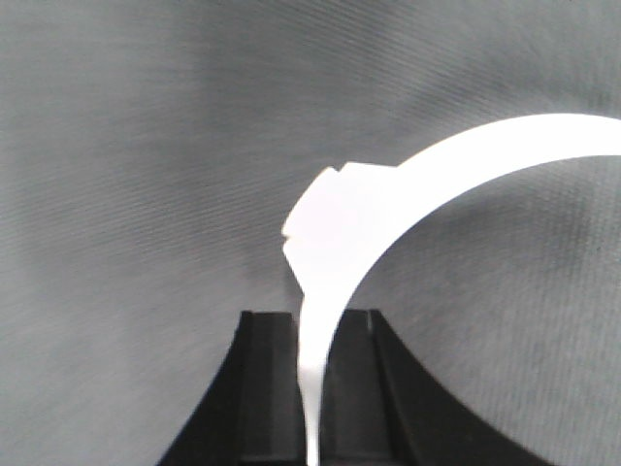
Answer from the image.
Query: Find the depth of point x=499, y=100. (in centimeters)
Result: Approximately 14.2 centimeters
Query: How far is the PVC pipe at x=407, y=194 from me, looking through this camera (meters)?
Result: Approximately 0.113 meters
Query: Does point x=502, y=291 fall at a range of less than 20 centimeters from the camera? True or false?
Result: True
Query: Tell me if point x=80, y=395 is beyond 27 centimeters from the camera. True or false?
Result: False
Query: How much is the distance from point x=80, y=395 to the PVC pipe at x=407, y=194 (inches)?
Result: Approximately 5.2 inches
